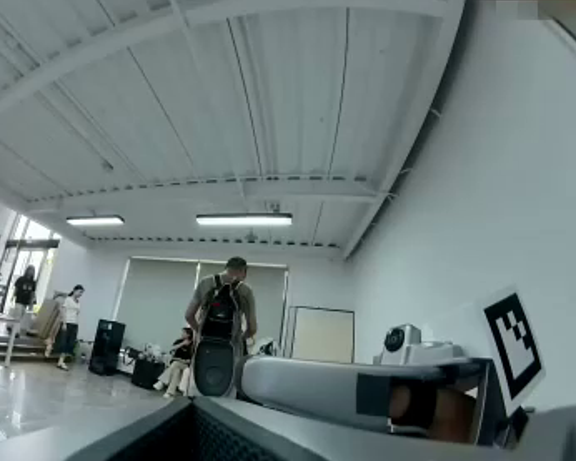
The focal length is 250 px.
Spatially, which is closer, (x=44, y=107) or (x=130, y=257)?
(x=44, y=107)

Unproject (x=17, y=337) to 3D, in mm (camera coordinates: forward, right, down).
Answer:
(2734, -5224, 2024)

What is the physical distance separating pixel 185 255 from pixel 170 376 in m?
2.402

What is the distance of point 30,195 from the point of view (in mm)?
2845

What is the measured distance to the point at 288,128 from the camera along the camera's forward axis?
2320mm

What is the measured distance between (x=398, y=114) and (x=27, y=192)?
515.3cm

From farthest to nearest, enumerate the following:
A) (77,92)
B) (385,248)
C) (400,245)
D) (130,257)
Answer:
1. (130,257)
2. (385,248)
3. (400,245)
4. (77,92)

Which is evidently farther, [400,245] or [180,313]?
[180,313]

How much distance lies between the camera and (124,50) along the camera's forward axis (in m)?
1.412

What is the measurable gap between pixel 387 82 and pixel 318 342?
3371mm

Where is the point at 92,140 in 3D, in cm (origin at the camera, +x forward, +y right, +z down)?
(212.4, -198.4, -108.3)

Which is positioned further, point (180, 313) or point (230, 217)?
point (180, 313)

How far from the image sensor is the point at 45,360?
8.933 feet

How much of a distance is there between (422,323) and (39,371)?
4.958 m

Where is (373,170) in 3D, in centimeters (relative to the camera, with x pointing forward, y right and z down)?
(284.7, 92.7, -64.0)

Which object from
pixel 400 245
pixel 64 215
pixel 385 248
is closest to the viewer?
pixel 400 245

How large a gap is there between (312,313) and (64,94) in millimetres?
4256

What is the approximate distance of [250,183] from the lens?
297.8cm

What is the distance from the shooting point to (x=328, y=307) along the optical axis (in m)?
4.441

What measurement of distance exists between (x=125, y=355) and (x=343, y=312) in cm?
407.9

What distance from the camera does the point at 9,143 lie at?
1.794 m

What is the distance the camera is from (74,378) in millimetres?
2478

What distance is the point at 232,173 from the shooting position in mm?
2895
